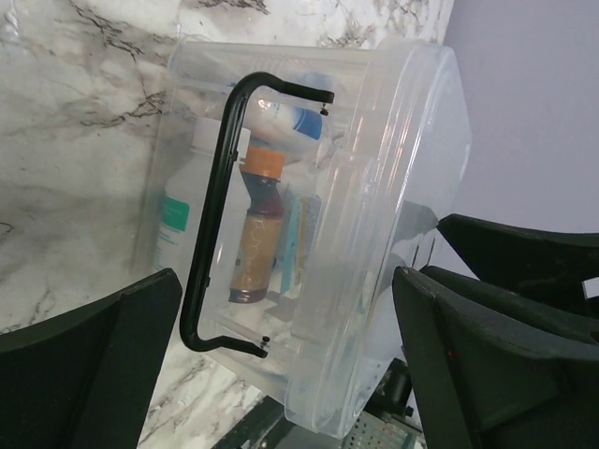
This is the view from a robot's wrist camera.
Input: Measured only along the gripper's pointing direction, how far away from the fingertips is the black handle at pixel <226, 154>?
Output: Estimated 1.5 centimeters.
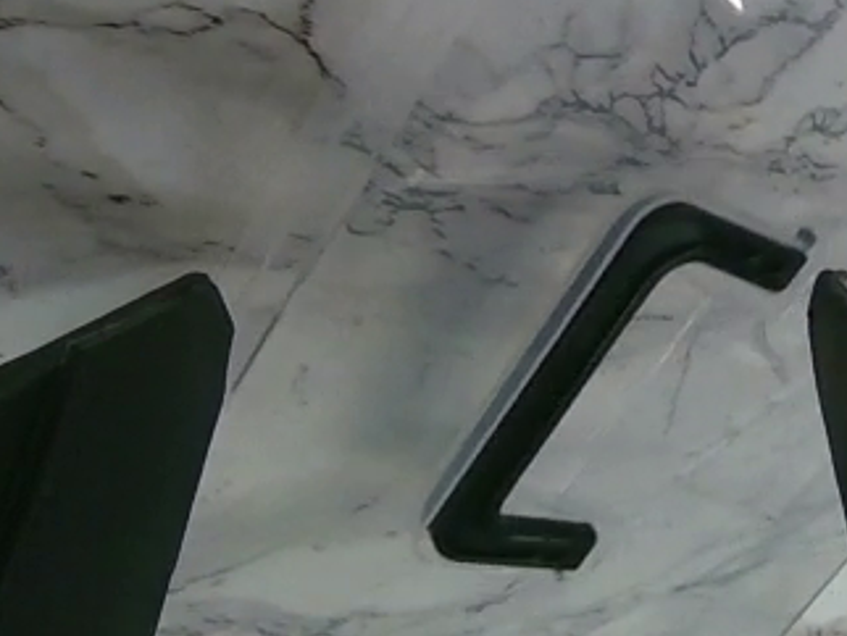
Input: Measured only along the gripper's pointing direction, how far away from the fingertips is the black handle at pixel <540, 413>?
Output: Estimated 0.6 centimeters.
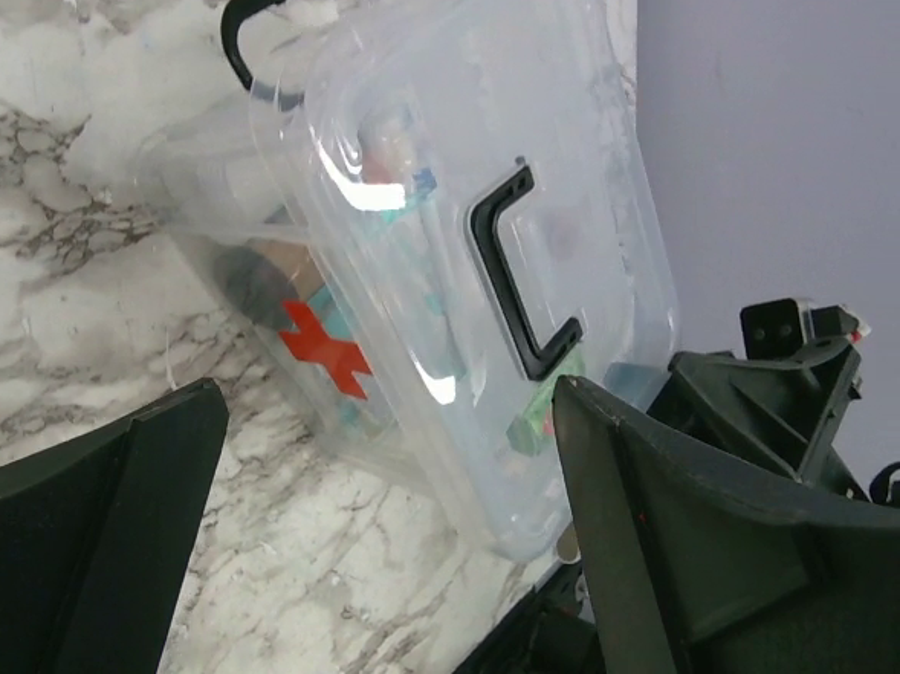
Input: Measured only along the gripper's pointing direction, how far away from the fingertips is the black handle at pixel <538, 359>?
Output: Estimated 7.5 centimeters.
